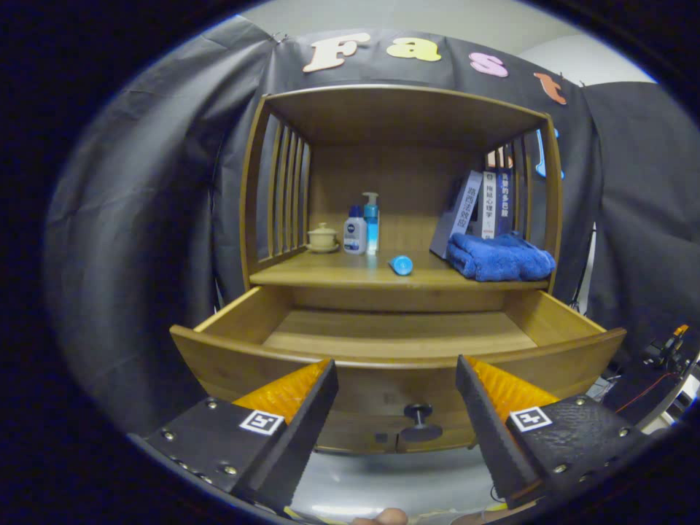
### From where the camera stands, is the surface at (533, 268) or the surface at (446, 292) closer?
The surface at (533, 268)

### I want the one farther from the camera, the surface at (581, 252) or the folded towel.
The surface at (581, 252)

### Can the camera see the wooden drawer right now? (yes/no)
Yes

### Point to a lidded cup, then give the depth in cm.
(322, 236), 62.1 cm

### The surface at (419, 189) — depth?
About 66.3 cm

